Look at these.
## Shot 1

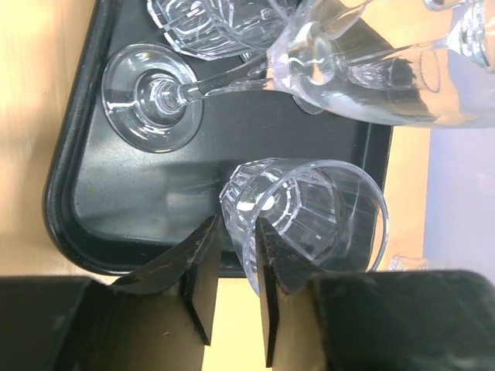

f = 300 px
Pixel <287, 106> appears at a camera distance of 26.9 centimetres.
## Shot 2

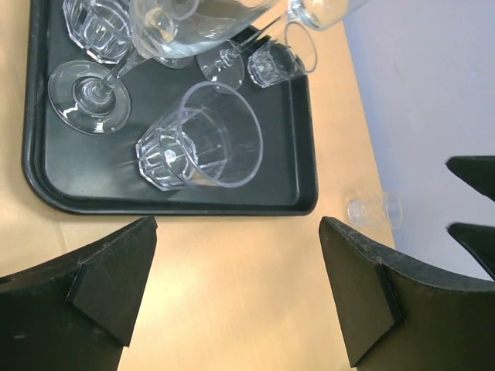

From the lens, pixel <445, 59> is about 55.1 centimetres away.
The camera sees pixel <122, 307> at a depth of 11.1 centimetres.
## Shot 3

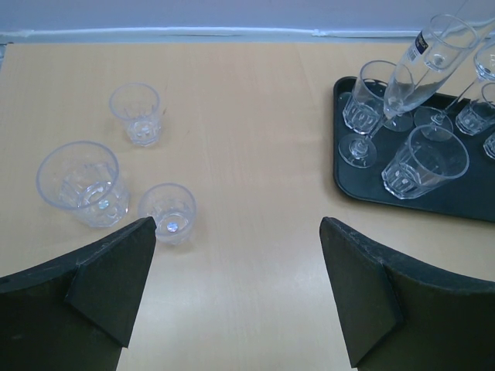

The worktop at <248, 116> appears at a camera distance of 49.2 centimetres.
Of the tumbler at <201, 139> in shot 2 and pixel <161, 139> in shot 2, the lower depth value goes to pixel <161, 139> in shot 2.
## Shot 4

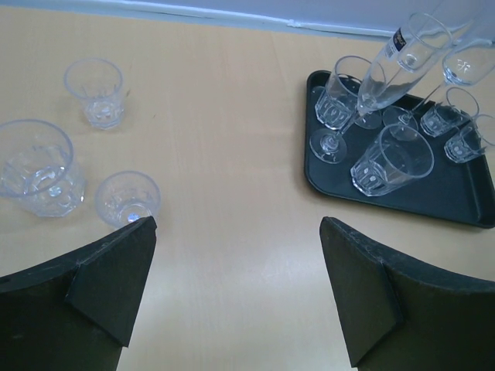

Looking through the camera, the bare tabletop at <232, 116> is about 46.5 centimetres away.
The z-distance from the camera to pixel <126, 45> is 47.2 centimetres.
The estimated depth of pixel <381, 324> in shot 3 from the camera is 8.5 centimetres.
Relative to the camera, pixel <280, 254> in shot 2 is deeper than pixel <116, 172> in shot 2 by 13.5 centimetres.
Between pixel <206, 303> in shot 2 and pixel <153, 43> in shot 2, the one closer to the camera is pixel <153, 43> in shot 2.
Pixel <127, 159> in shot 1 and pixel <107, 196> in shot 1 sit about 2.4 centimetres from each other.
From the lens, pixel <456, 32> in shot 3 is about 30.1 centimetres away.
